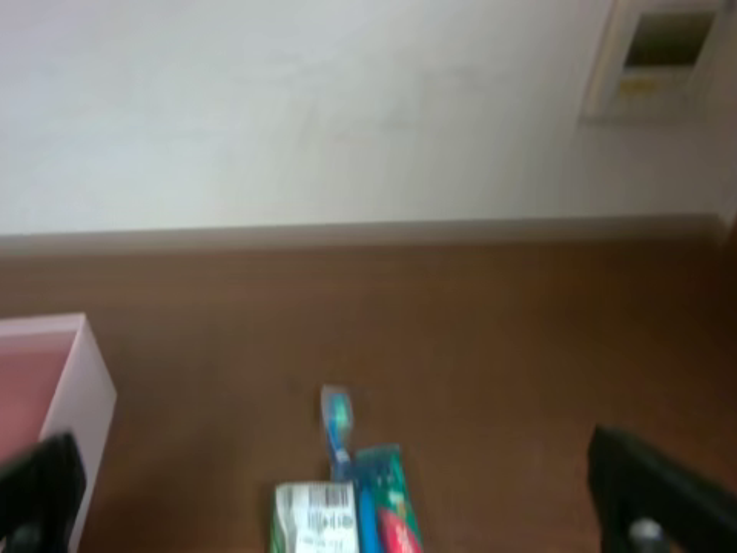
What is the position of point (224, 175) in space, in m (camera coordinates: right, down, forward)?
(-0.176, -0.122, 0.593)

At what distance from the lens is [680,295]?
566mm

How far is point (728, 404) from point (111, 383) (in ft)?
1.711

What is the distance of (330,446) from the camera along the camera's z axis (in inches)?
15.26

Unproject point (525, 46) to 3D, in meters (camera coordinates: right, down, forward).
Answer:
(0.166, -0.245, 0.546)

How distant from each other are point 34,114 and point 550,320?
1.965 ft

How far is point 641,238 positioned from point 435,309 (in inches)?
12.23

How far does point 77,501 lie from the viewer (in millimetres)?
89

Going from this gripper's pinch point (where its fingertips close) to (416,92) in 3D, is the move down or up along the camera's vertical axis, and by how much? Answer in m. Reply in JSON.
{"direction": "up", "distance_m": 0.239}

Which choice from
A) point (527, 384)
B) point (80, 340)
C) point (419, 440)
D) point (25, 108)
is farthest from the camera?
point (25, 108)

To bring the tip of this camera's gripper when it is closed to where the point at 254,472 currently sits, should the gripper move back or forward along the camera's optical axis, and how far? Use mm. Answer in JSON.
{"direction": "forward", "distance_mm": 273}

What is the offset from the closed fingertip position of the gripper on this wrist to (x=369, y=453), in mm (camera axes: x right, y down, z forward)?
(9, 100, 285)

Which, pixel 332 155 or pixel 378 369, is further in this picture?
pixel 332 155

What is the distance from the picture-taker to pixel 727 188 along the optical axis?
0.684 metres

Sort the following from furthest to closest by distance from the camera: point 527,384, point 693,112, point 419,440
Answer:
point 693,112
point 527,384
point 419,440

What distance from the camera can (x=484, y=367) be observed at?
465mm

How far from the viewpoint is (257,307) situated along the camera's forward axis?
1.690 ft

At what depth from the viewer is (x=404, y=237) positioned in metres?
0.634

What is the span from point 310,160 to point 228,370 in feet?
0.913

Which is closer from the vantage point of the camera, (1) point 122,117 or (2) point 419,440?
(2) point 419,440

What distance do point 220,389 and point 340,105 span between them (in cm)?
33.5

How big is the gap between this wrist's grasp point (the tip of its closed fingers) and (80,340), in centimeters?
32.3

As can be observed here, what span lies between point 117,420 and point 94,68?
367 millimetres

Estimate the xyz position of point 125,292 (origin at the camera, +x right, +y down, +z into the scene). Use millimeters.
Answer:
(-267, 18, 523)

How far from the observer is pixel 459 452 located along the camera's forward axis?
15.46 inches

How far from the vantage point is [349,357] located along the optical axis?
466 millimetres

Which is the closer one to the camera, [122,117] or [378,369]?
[378,369]
